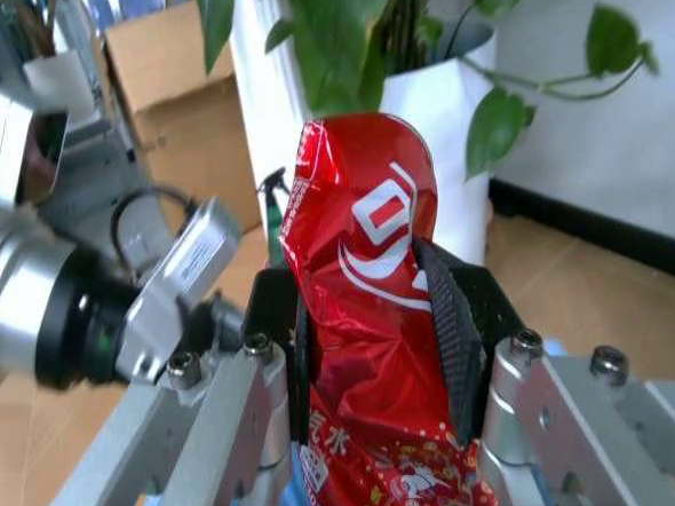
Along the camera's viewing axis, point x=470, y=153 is 47.6 cm out.
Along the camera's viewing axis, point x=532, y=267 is 88.1 cm out.
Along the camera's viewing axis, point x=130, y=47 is 96.0 cm out.
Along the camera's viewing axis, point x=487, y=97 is 47.3 cm out.
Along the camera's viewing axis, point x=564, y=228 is 93.5 cm out.
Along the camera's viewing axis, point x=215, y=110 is 110.8 cm out.
